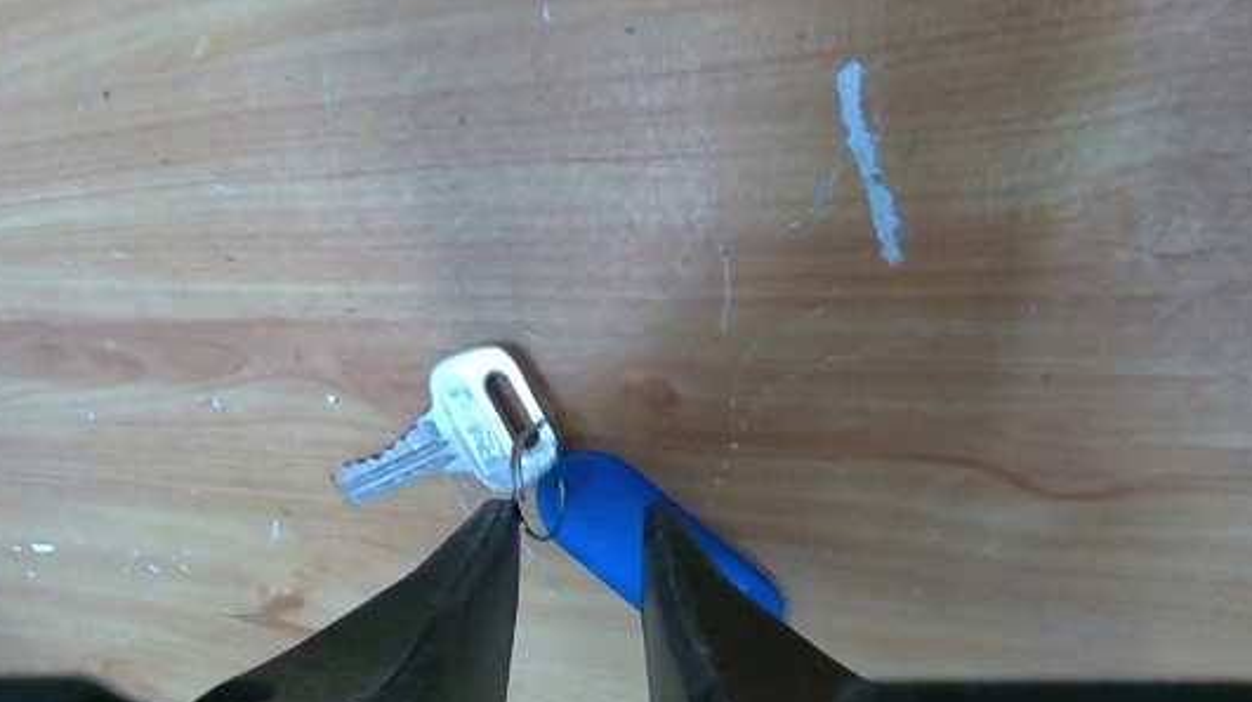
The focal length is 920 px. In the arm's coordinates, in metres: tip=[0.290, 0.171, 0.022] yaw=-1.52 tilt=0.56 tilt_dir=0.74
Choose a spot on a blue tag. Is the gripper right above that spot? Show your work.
Blue tag: pixel (602, 528)
Where the gripper would land: (583, 519)
Error right in the picture: about 0.003 m
Error up in the picture: about 0.000 m
Picture right, in the arm's axes = (cos(yaw), sin(yaw)) = (cos(-1.52), sin(-1.52)) = (0.051, -0.999)
Picture up, in the arm's axes = (-sin(yaw), cos(yaw)) = (0.999, 0.051)
Move = error right * picture right + error up * picture up = 0.003 * (0.051, -0.999) + 0.000 * (0.999, 0.051) = (0.000, -0.003) m
Target = tip + move = (0.290, 0.171) + (0.000, -0.003) = (0.290, 0.168) m
Distance to move = sqrt(0.000^2 + (-0.003)^2) = 0.003 m
Lined up (within 0.02 m)? 0.003 < 0.02, so yes
